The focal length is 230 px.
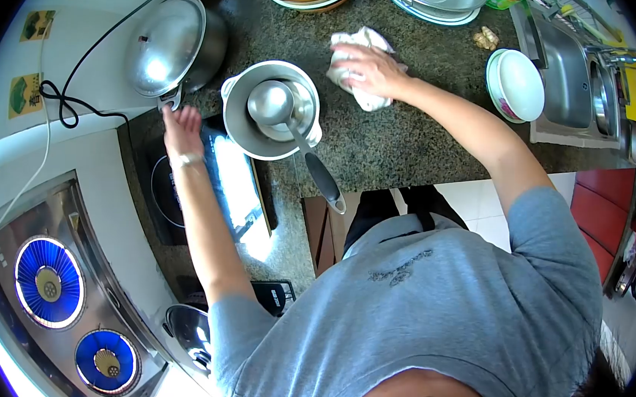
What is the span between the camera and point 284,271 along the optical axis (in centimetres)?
61.3

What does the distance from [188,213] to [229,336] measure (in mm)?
204

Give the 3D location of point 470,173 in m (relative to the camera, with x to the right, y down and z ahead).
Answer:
(0.363, -0.062, 0.466)

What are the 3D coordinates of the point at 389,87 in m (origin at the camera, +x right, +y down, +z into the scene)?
(0.124, -0.195, 0.358)

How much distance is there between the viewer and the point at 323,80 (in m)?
0.440

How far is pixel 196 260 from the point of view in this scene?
1.107 feet

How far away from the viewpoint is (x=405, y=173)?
48.8cm

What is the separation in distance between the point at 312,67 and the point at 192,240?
1.329 ft

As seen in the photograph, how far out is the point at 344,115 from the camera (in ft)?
1.507

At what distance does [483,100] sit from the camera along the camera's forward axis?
1.315 ft

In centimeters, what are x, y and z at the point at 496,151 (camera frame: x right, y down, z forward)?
(24.4, -6.6, 24.4)

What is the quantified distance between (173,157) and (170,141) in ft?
0.094

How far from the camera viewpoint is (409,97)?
342mm

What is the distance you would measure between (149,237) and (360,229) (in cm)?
71.1

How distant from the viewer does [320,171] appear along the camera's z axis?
0.323 m

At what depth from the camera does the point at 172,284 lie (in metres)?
0.701

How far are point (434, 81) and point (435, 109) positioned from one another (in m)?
0.156

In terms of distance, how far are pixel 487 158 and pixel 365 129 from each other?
0.260m
